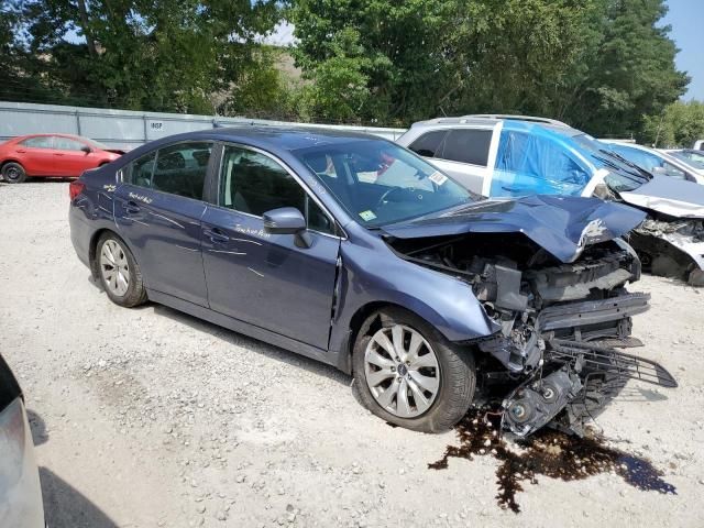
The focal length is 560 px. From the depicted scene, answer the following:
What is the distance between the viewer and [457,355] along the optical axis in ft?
10.2

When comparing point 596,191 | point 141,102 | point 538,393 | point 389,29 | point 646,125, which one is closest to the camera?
point 538,393

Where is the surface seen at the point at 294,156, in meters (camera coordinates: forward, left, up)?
(3.88, 0.40, 0.74)

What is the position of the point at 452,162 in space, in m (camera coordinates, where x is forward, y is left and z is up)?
(7.59, -1.36, 1.37)

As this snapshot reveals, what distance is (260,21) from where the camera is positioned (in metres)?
26.6

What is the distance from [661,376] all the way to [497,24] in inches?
1282

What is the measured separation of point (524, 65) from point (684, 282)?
1305 inches

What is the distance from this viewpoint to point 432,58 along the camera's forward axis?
32.9m

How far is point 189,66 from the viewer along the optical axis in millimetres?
25562

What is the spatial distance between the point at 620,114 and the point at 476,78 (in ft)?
98.3

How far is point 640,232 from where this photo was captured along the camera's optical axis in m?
6.82

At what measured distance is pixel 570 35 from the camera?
35.2m

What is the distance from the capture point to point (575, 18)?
3481cm

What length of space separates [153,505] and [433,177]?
3.04 metres

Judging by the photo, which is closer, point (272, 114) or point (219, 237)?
point (219, 237)

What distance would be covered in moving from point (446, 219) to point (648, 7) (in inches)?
2471

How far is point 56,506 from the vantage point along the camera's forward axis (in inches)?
109

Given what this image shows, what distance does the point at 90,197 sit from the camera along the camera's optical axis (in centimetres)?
516

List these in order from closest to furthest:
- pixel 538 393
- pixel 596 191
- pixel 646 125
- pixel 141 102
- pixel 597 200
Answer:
pixel 538 393, pixel 597 200, pixel 596 191, pixel 141 102, pixel 646 125

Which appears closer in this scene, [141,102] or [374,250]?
[374,250]

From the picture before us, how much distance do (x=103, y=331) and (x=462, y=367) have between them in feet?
10.4

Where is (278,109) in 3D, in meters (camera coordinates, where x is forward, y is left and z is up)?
(31.88, 4.14, 8.75)
